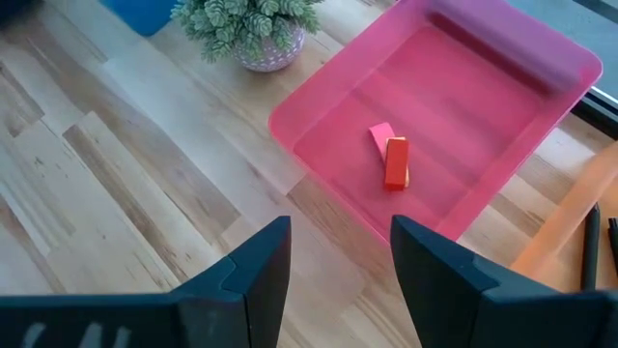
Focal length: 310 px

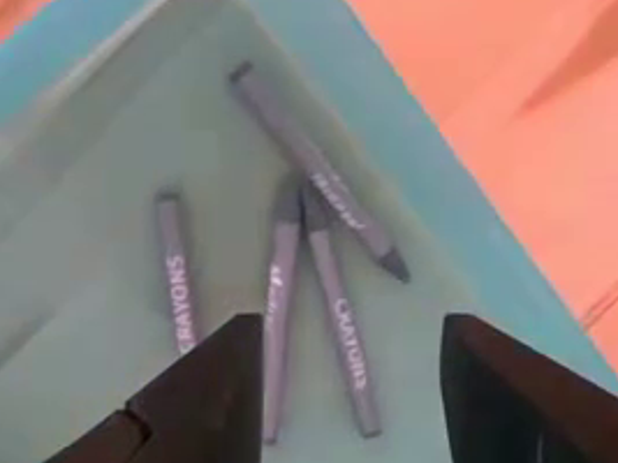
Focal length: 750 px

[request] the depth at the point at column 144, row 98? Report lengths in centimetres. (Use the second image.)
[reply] 23.3 centimeters.
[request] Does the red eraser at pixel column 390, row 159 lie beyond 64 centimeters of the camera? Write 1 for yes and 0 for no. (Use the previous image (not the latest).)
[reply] 0
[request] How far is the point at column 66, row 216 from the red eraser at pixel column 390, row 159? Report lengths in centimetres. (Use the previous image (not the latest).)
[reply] 34.8 centimeters.
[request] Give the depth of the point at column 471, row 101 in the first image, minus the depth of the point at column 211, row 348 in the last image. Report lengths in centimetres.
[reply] 25.3 centimeters.
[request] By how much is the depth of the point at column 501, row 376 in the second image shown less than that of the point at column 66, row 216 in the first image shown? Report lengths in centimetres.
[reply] 25.0 centimeters.
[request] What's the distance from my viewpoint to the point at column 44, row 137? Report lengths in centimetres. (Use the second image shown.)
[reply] 23.0 centimeters.
